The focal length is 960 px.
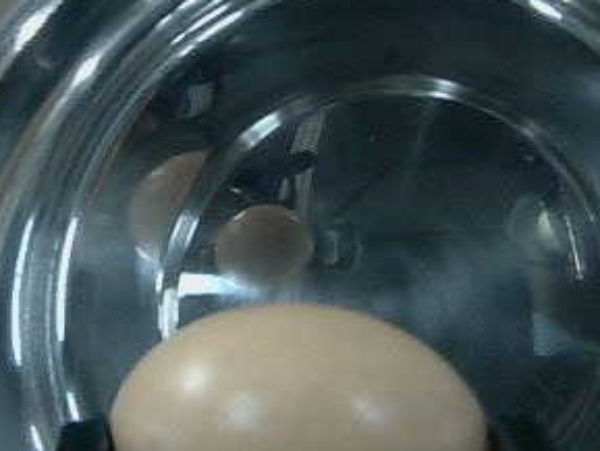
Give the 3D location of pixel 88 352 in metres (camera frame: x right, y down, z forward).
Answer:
(-0.055, 0.033, 0.249)

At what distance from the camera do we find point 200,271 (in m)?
0.269

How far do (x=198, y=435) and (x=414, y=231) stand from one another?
155 millimetres

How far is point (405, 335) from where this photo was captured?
16.0cm

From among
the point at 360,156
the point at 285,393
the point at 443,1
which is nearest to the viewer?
the point at 285,393

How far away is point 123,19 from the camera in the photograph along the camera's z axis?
0.196 metres

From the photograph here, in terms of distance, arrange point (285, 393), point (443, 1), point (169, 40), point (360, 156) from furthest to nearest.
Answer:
point (360, 156), point (443, 1), point (169, 40), point (285, 393)

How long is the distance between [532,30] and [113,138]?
111 mm

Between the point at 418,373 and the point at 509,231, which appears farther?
the point at 509,231

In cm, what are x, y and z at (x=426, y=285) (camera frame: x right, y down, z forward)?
(3.7, 1.7, 28.9)

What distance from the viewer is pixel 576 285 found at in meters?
0.285

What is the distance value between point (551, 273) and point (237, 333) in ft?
0.526

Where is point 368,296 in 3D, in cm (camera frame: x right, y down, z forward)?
(2.0, 2.0, 28.6)

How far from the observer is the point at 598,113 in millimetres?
262

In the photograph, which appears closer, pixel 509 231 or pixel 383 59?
pixel 383 59

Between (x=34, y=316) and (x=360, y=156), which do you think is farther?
(x=360, y=156)

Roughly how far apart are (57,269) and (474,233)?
0.405 ft

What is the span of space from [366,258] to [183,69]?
8.8 centimetres

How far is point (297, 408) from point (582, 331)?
6.50 inches

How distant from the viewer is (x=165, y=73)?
225 mm

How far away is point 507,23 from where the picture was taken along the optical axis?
25.1 cm

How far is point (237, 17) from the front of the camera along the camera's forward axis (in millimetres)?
225

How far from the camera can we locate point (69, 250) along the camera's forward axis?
0.234 meters
